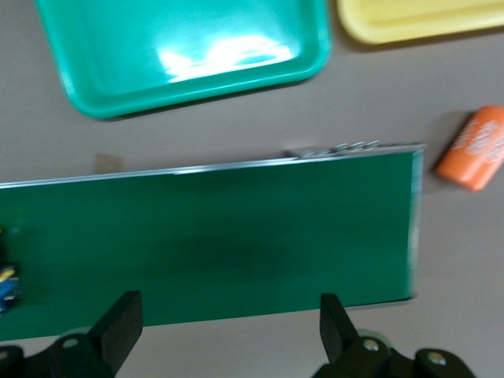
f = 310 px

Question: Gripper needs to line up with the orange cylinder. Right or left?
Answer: right

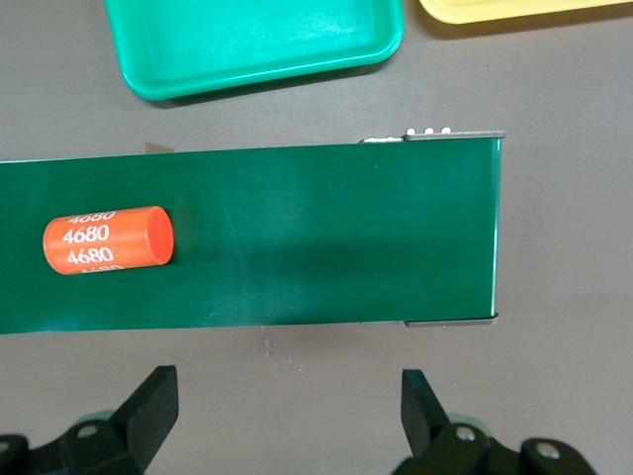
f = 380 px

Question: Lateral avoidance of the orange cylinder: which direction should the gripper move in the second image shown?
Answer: right

